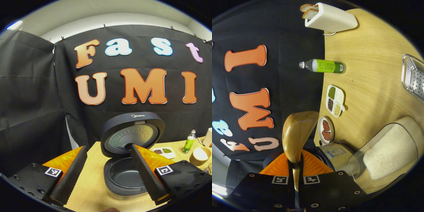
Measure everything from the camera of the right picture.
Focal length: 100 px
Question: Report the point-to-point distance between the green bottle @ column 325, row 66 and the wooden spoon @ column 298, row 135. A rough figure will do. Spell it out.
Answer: Thirty-five centimetres

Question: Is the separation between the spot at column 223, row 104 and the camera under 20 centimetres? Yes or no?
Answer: No

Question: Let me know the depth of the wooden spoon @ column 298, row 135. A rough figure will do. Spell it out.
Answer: Nine centimetres

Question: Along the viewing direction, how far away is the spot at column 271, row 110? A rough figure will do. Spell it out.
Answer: Sixty-five centimetres

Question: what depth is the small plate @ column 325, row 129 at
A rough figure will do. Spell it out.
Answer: Sixty-five centimetres

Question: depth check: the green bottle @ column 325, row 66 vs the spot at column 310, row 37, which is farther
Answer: The spot at column 310, row 37

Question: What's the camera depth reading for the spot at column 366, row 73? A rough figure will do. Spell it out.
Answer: Thirty centimetres

